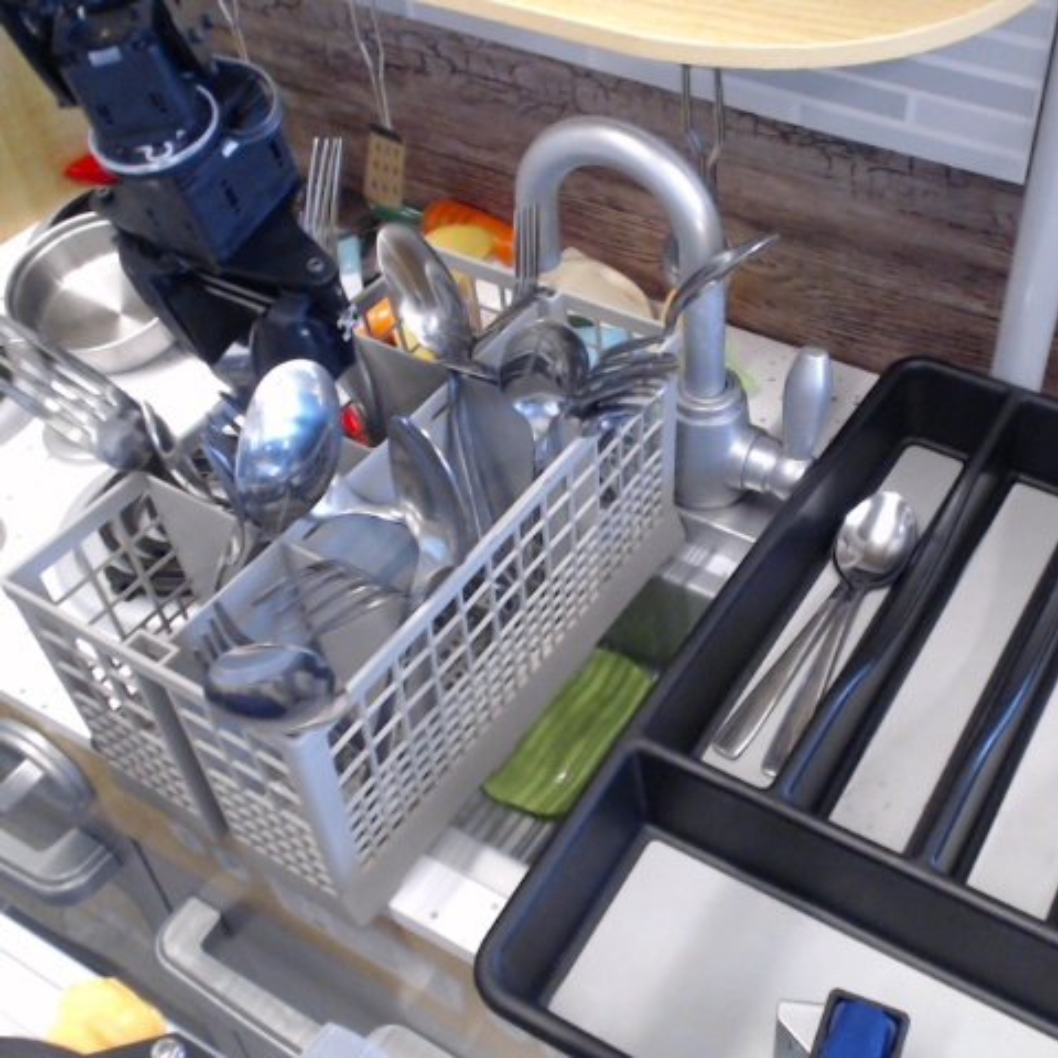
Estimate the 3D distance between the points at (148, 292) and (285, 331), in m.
0.065
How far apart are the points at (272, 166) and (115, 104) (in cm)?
6.1
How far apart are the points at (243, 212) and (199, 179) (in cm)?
2.4
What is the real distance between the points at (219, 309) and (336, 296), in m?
0.083
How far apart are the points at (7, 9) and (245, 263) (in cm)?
10.0
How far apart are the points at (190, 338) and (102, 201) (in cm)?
5.6
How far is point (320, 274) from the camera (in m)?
0.436
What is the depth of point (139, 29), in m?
0.384
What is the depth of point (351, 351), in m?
0.493
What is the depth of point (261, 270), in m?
0.439
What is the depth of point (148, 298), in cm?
48.2
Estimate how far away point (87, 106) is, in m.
0.392
